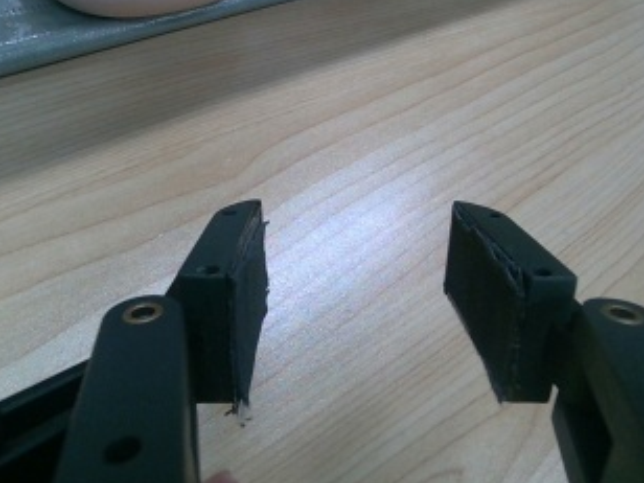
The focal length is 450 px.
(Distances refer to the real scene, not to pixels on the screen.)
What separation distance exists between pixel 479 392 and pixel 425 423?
0.073 feet

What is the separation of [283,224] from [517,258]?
92 millimetres

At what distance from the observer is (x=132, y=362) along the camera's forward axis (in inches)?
2.49

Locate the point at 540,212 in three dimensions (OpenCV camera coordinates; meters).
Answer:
(0.092, -0.012, 0.189)

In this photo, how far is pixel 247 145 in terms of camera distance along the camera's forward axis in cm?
17.3

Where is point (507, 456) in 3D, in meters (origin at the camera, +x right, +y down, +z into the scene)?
(0.057, 0.066, 0.137)

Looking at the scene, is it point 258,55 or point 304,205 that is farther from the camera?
point 258,55

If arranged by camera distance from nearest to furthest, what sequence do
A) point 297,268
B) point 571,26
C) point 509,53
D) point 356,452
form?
point 356,452, point 297,268, point 509,53, point 571,26

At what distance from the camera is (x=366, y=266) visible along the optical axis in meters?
0.159

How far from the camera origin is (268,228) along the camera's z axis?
0.158 m

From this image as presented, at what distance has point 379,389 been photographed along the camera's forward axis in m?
0.139

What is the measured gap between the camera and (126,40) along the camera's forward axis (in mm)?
183

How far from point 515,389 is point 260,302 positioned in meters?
0.055

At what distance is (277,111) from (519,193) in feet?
0.353

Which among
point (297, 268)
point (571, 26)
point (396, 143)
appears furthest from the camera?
point (571, 26)

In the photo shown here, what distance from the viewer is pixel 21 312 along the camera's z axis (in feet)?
0.419

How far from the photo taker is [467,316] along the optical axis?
10.2cm

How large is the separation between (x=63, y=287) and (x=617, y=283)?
20.1 centimetres

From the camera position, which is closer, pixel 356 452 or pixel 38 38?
pixel 356 452

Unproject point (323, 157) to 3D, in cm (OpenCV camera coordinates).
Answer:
(0.1, -3.3, 17.8)

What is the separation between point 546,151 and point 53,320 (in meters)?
0.208

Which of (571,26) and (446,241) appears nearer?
(446,241)

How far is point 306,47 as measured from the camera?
20.7 centimetres
